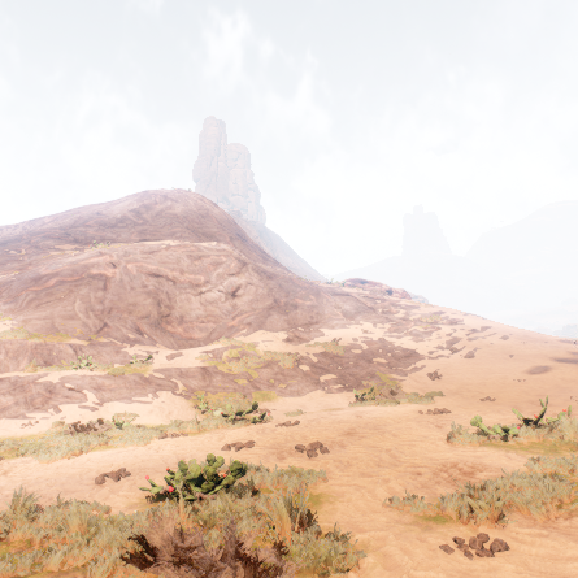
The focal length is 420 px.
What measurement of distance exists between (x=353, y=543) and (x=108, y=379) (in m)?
13.3

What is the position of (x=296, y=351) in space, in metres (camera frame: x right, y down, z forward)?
(0.34, 2.83, 19.89)

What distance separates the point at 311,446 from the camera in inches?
325

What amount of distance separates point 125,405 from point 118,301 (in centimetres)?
987

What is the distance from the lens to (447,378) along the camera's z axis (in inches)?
698

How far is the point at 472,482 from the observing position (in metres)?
5.75

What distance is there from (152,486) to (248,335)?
56.6ft

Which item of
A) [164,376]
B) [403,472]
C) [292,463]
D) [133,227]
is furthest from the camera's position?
[133,227]

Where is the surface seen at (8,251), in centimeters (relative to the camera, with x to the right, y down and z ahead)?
(-2145, -296, 3146)

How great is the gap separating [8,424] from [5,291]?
12.5 metres

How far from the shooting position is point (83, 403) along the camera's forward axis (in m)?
13.9

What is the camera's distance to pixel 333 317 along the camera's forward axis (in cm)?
2488

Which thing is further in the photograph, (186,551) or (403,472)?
(403,472)

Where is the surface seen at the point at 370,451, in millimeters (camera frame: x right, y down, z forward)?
(1464, 2883, 7868)

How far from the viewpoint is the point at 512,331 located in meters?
22.7

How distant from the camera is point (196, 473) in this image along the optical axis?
5.46 metres

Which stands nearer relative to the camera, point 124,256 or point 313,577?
point 313,577

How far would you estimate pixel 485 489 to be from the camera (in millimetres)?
5226

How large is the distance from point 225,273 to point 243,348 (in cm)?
935

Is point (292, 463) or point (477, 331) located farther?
point (477, 331)

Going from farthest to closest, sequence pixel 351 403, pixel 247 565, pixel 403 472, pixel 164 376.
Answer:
pixel 164 376, pixel 351 403, pixel 403 472, pixel 247 565

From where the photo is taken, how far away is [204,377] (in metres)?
16.6

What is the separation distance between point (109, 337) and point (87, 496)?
48.6 ft
